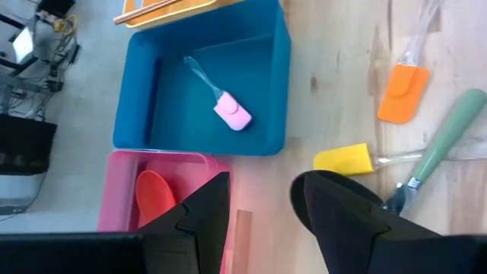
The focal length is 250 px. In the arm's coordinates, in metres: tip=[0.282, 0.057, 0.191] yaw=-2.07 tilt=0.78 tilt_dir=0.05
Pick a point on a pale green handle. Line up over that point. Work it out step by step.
Pale green handle: at (472, 100)
Going straight down, the gripper lands at: (335, 201)
Offset right in the image ≈ 0.131 m
Offset up in the image ≈ 0.084 m
Image right, in the arm's axes = (cos(yaw), sin(yaw)) = (cos(-2.07), sin(-2.07)) = (-0.479, -0.878)
Image up, in the arm's axes = (-sin(yaw), cos(yaw)) = (0.878, -0.479)
Move = offset right × image right + offset up × image up = 0.131 × (-0.479, -0.878) + 0.084 × (0.878, -0.479) = (0.011, -0.155) m
New position = tip + move = (0.282, 0.057) + (0.011, -0.155) = (0.293, -0.098) m
Length of the move = √(0.011² + (-0.155)²) = 0.155 m
Lined up already (within 0.02 m)? 0.155 ≥ 0.02, so no
